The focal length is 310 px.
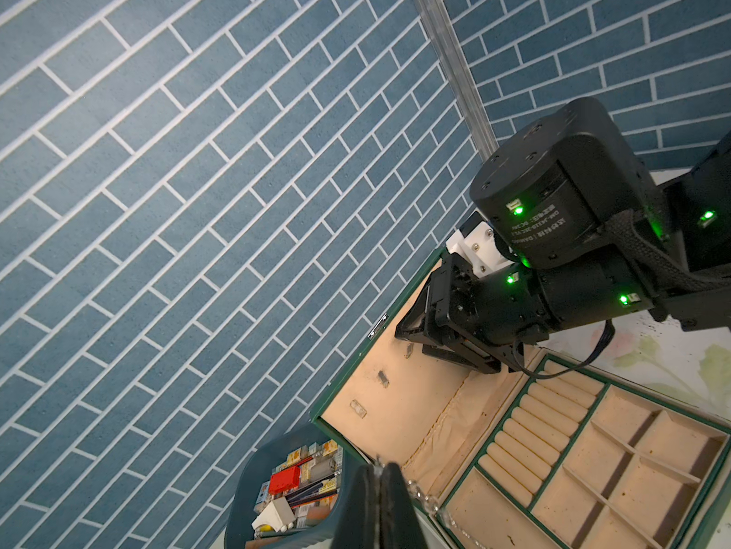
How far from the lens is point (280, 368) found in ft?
1.952

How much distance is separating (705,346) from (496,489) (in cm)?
27.0

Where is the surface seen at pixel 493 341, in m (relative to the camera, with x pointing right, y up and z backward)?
(0.095, -0.047, -0.219)

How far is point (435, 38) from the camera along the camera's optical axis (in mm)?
642

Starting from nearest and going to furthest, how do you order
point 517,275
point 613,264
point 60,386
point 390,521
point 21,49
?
point 390,521 < point 613,264 < point 517,275 < point 21,49 < point 60,386

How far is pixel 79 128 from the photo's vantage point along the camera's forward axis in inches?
16.50

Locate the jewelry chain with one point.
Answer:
(427, 501)

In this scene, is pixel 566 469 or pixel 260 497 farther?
pixel 260 497

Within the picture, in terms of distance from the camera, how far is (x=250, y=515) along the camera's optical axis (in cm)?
51.5

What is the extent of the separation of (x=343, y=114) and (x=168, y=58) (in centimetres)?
26.5

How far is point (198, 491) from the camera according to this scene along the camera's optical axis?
0.539 metres

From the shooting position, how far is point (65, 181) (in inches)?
16.42

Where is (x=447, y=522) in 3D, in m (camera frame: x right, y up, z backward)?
(0.085, -0.239, -0.299)

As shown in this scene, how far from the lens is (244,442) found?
576 mm

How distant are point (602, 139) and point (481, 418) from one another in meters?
0.298

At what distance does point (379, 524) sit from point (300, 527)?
1.563 feet

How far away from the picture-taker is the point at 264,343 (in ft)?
1.883

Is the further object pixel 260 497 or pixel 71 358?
pixel 260 497
